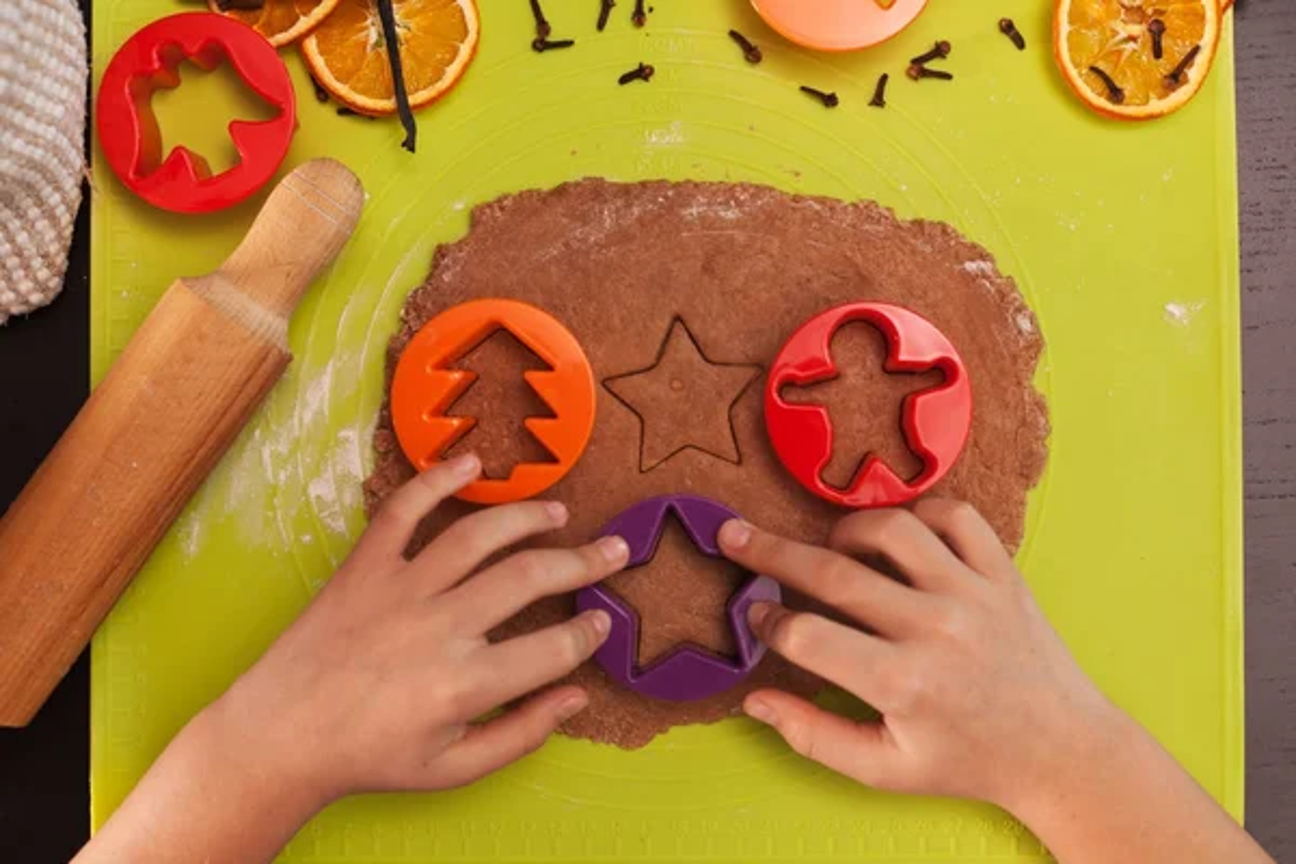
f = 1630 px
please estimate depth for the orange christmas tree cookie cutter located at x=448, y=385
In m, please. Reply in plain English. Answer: 0.565 m from the camera.
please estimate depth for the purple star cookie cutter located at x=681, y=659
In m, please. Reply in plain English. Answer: 0.561 m from the camera.
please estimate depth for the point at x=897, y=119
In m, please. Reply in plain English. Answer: 0.594 m from the camera.
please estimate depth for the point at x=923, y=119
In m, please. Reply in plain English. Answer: 0.593 m from the camera.
